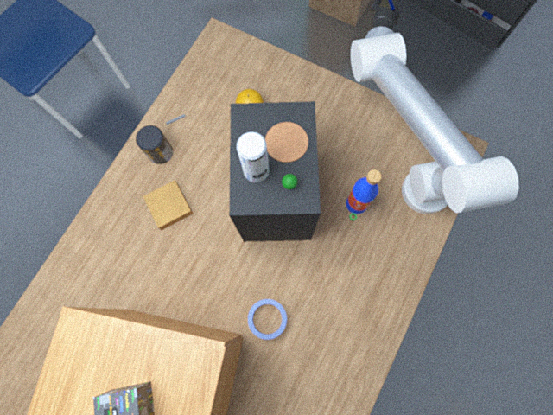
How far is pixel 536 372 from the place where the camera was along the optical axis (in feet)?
6.021

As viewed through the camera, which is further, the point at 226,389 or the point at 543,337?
the point at 543,337

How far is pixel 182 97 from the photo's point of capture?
122.5 centimetres

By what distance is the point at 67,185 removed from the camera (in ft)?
6.945

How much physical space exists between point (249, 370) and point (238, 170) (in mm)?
522

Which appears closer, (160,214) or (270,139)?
(270,139)

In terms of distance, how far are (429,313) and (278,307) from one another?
1164 millimetres

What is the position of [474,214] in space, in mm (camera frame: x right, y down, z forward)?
(1004, 37, 2032)

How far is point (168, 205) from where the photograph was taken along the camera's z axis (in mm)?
1101

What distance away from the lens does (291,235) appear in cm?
103.1

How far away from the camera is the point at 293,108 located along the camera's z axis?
34.42 inches

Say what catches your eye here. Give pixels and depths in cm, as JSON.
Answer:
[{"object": "ball", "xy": [289, 181], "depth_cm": 79.7}, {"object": "can", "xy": [154, 144], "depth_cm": 106.6}, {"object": "coaster", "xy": [286, 142], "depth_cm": 84.9}, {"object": "bottle", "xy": [364, 193], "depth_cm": 96.6}]

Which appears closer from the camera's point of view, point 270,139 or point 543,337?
point 270,139

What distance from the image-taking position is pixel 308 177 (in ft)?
2.730

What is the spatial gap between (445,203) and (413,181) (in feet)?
0.382

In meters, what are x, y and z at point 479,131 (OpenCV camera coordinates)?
(1.089, -0.405, 2.150)

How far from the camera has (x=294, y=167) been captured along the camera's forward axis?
0.839 m

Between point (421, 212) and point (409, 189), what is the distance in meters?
0.071
